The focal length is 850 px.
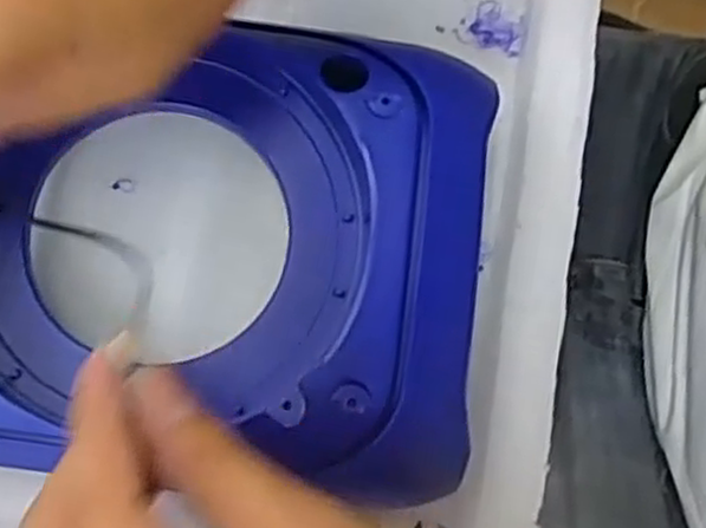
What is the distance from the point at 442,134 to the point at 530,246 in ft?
0.17

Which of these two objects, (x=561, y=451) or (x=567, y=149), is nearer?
(x=567, y=149)

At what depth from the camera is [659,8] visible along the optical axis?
0.93 m

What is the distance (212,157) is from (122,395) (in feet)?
0.47

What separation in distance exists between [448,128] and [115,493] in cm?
17.0

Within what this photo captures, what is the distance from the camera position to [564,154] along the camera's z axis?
324 millimetres

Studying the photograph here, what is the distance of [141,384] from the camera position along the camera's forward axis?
227mm

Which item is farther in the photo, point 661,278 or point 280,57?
point 661,278

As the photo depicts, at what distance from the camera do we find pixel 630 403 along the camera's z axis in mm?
463

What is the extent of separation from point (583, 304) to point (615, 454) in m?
0.08

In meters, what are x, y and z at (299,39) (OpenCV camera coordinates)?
(-0.019, -0.081, 0.300)

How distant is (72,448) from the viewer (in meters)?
0.21

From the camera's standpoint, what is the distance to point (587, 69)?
32.9 cm

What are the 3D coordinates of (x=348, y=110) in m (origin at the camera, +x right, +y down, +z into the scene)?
(-0.002, -0.052, 0.286)

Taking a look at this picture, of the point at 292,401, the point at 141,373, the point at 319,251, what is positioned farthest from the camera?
the point at 319,251

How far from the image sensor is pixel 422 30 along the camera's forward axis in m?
0.35

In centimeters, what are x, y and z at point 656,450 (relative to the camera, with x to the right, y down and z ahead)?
(15.2, 9.3, 46.0)

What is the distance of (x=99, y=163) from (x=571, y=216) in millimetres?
178

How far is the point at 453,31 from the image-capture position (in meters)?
0.35

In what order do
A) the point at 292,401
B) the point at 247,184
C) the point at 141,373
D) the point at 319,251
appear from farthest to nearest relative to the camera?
the point at 247,184 > the point at 319,251 > the point at 292,401 > the point at 141,373

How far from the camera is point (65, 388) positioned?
0.940 feet

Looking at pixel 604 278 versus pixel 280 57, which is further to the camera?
pixel 604 278

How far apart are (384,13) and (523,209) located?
103 mm
